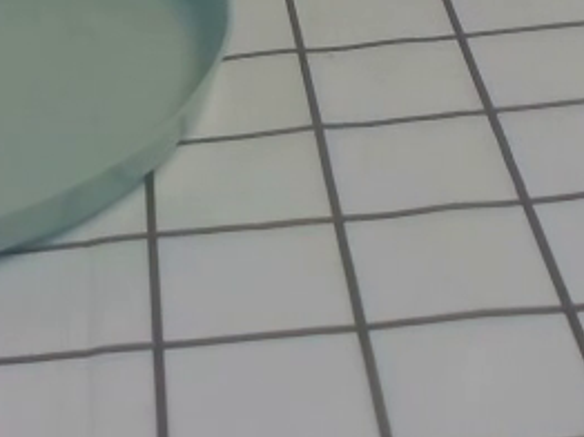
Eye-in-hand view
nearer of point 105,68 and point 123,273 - point 123,273
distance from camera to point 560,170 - 39 cm
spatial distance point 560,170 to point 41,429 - 17 cm
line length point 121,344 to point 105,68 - 12 cm
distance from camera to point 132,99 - 42 cm
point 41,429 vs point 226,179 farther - point 226,179
